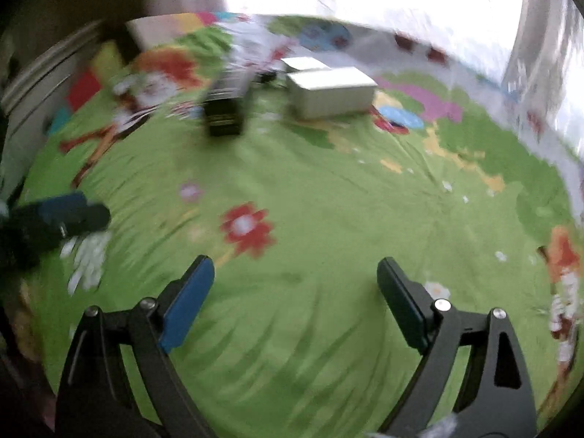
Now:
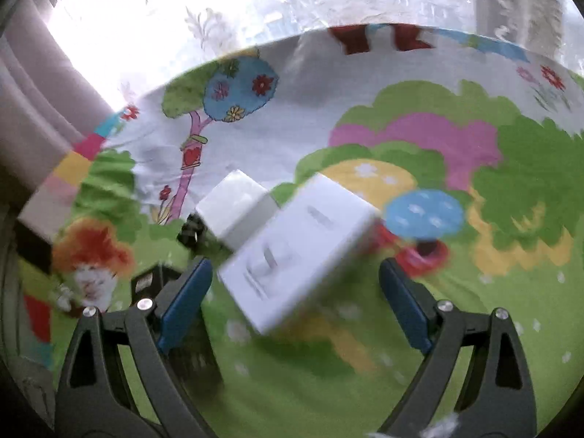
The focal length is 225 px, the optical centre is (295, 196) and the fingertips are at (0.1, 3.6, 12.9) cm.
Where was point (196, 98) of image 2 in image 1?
[295, 31]
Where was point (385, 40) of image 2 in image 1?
[422, 52]
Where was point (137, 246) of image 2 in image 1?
[212, 80]
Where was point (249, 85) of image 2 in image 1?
[332, 39]
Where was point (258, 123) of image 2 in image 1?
[328, 57]
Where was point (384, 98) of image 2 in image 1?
[406, 75]
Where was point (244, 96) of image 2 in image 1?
[326, 42]
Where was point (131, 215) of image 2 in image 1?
[216, 66]
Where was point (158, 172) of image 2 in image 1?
[249, 54]
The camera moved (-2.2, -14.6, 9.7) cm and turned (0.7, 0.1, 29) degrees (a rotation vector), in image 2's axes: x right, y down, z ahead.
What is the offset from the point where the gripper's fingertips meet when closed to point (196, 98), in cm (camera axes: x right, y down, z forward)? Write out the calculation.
Match in image 1: (295, 31)
Lens distortion: too large to triangulate
Estimated depth ≈ 25.7 cm
Right of the camera ≈ -13.0 cm
Down from the camera ≈ -12.9 cm
From the fingertips = (right, down, depth) - fingertips = (-13.0, -12.9, 25.7) - (0.1, 3.6, 12.9) = (-13.1, -16.5, 12.8) cm
Would closing now pinch that exact spot? no
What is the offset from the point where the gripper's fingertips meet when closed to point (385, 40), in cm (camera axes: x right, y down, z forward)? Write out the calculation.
Match in image 1: (422, 52)
Lens distortion: significant, but it mostly cancels in the depth
Without the rotation = (422, 52) rotated by (-0.7, -0.1, -29) degrees = (336, 13)
Disparity in x = 336 - 385 = -49 px
Pixels from centre = 336 - 295 = 41 px
Depth = (focal length · move right - pixels from centre · move ahead) / disparity = (225 · (-2.2) - 41 · 9.7) / (-49) = (-495 - 397.7) / (-49) = -892.7 / (-49) = 18.2 cm
Right of the camera ≈ 9.5 cm
Down from the camera ≈ -16.5 cm
From the fingertips = (right, down, depth) - fingertips = (9.5, -16.5, 18.2) - (0.1, 3.6, 12.9) = (9.4, -20.1, 5.3) cm
Would closing now pinch that exact spot? no
